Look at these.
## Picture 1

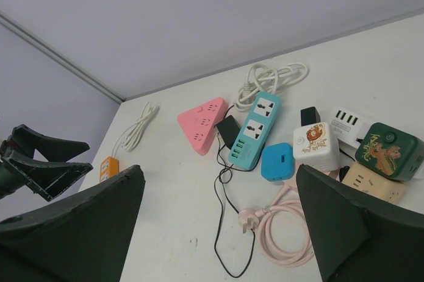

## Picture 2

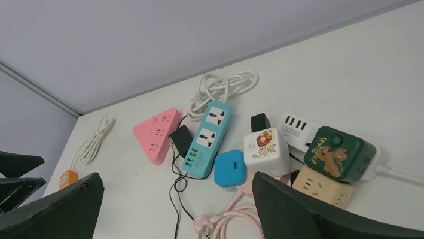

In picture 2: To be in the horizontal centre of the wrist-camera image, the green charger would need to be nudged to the left.
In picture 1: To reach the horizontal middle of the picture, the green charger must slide left.
